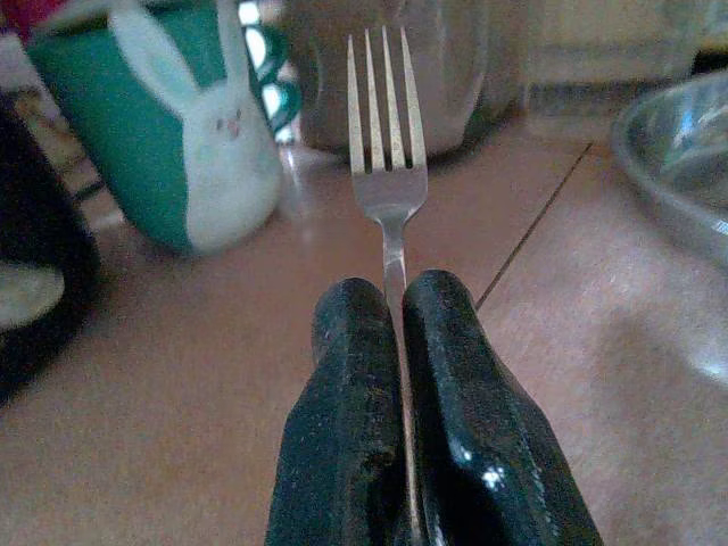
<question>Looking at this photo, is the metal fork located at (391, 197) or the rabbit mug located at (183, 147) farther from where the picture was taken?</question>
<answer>rabbit mug</answer>
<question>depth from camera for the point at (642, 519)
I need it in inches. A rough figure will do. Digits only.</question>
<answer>4</answer>
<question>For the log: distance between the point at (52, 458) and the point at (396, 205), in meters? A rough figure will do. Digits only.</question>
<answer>0.13</answer>
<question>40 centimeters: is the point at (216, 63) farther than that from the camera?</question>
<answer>No</answer>
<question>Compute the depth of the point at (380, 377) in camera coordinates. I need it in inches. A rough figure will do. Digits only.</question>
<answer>3</answer>
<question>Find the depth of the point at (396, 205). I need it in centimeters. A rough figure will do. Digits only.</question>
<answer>13</answer>
